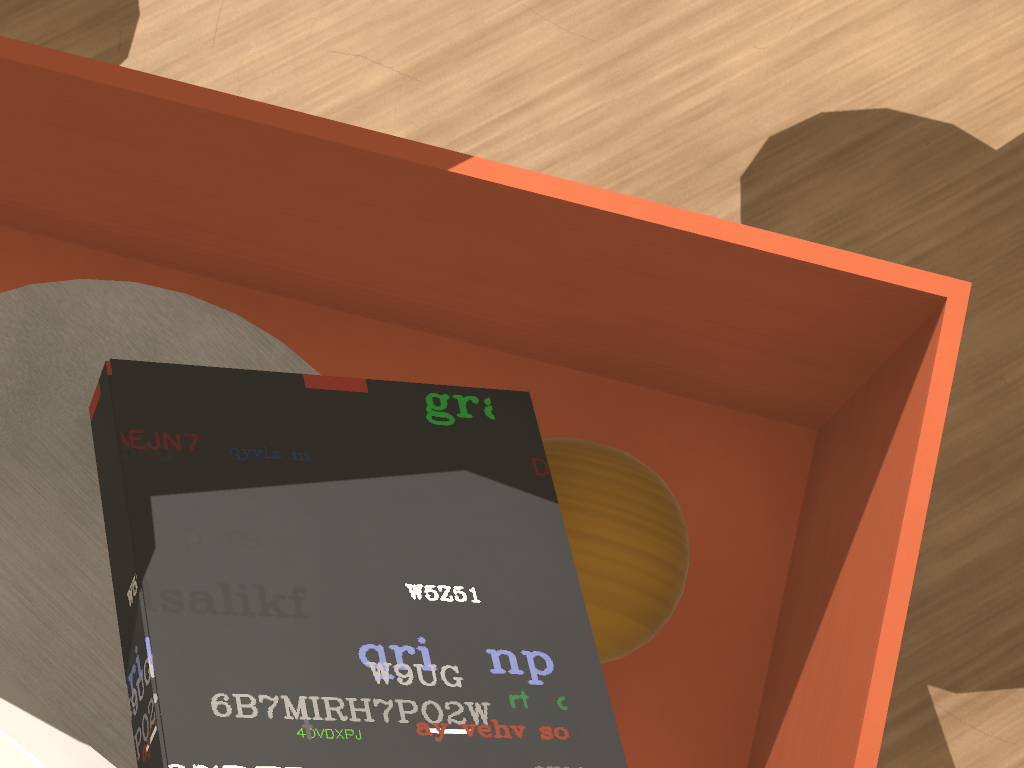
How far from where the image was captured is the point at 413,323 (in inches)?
36.60

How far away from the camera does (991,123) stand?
97.7 cm

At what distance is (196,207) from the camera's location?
2.823ft

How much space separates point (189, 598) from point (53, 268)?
19.7cm

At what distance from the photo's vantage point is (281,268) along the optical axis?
2.962ft

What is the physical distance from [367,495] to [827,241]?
223 millimetres

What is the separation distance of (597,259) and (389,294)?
104mm

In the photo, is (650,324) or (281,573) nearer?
(281,573)

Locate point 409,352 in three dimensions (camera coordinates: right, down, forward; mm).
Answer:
(-33, -10, 934)

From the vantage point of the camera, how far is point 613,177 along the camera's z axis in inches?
37.74

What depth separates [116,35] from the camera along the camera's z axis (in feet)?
3.122

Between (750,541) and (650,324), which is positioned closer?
(650,324)

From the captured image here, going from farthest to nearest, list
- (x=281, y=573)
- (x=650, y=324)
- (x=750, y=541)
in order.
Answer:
(x=750, y=541) > (x=650, y=324) > (x=281, y=573)

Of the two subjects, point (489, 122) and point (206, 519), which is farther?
point (489, 122)

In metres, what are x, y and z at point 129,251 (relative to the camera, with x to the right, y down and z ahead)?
(-0.121, -0.042, 0.924)

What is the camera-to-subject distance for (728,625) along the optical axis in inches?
36.42

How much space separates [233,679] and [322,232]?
0.524 ft

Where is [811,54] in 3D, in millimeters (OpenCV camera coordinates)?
(100, -110, 976)

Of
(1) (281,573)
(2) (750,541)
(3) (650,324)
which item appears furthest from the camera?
(2) (750,541)

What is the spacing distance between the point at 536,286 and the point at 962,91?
200 millimetres

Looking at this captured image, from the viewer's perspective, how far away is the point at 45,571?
836 mm

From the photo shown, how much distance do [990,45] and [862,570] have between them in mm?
252

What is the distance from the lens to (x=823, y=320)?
827 millimetres
